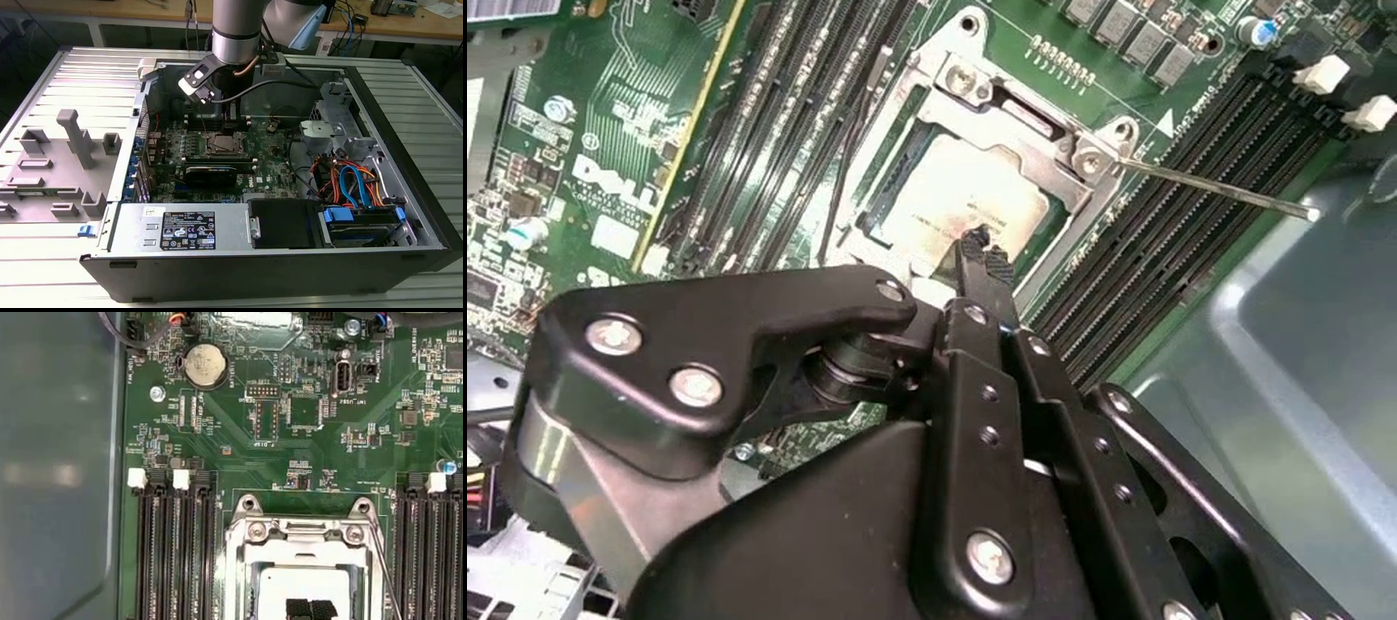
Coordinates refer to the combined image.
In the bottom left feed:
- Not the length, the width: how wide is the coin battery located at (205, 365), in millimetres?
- 21 millimetres
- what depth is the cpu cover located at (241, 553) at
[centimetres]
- 19 centimetres
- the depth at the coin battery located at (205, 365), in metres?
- 0.19 metres
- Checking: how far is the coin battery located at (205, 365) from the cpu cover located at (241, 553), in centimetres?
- 9 centimetres
